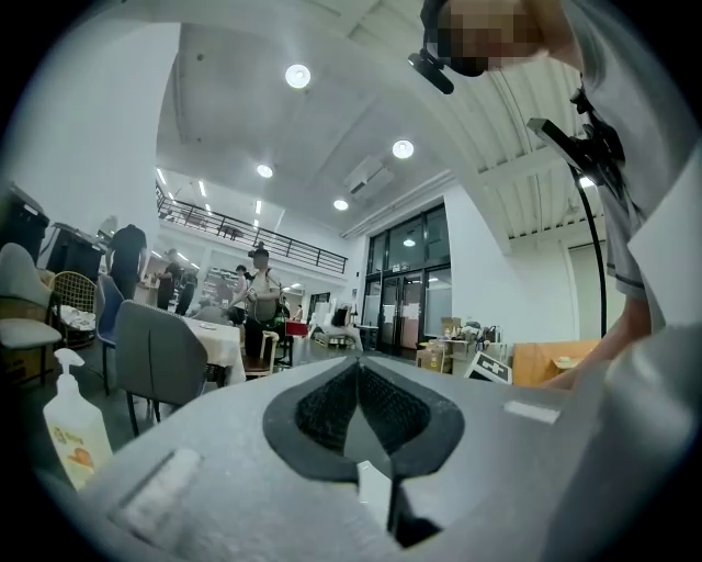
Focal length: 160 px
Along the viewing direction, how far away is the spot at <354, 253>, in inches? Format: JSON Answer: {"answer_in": 272.0}
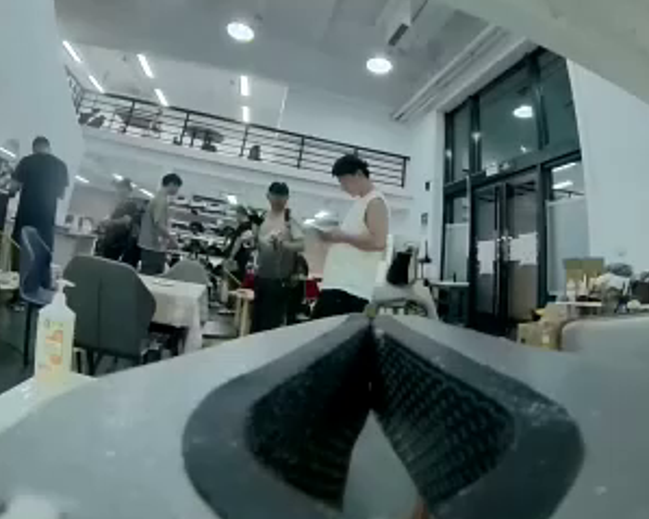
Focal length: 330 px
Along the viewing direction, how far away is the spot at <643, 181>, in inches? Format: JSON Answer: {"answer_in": 89.3}
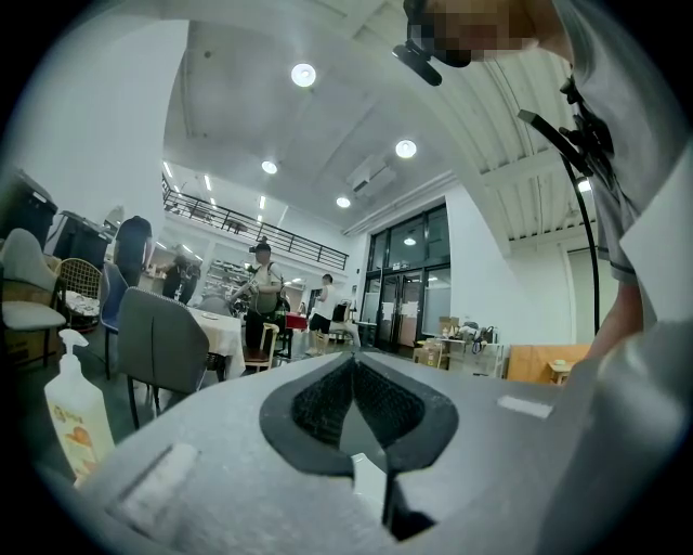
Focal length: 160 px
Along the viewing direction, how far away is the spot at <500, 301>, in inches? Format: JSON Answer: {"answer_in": 93.5}
